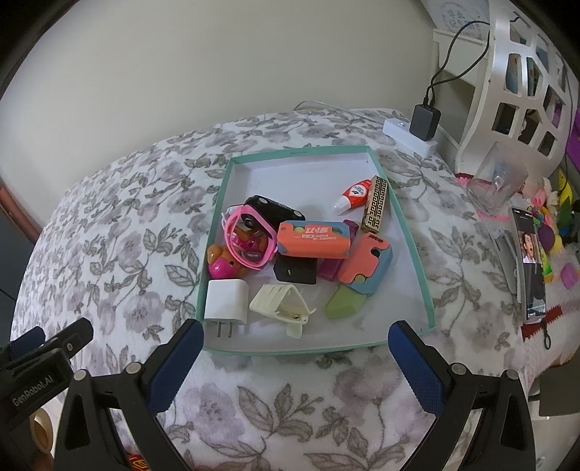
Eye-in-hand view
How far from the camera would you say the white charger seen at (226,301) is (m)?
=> 0.211 meters
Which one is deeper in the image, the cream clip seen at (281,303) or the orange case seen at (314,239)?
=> The orange case
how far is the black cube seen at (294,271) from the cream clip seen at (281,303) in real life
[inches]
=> 2.0 inches
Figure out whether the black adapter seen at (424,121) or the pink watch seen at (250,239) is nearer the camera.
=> The pink watch
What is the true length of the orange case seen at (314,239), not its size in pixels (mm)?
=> 70 millimeters
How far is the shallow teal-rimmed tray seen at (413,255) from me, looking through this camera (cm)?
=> 22.0 centimeters
